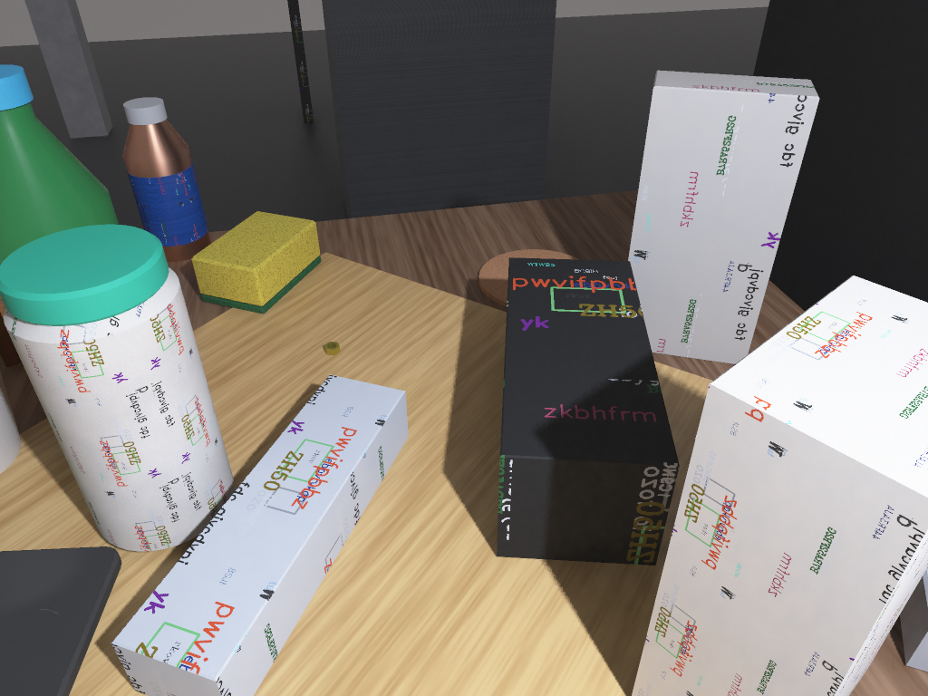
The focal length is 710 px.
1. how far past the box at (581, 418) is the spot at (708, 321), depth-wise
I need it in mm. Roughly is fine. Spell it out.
One hundred forty millimetres.
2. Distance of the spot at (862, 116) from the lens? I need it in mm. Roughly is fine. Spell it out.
Five hundred seventy-four millimetres.
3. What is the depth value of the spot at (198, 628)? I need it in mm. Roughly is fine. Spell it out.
Two hundred eighty-seven millimetres.
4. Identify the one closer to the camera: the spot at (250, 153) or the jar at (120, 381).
The jar at (120, 381).
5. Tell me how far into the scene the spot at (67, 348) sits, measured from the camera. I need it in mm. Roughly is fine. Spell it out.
Two hundred eighty-three millimetres.
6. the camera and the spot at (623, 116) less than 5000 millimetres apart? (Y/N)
Y.
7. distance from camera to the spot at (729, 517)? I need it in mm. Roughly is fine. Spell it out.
Two hundred thirteen millimetres.
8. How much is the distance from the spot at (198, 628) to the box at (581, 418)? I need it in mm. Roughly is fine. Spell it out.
One hundred eighty-eight millimetres.
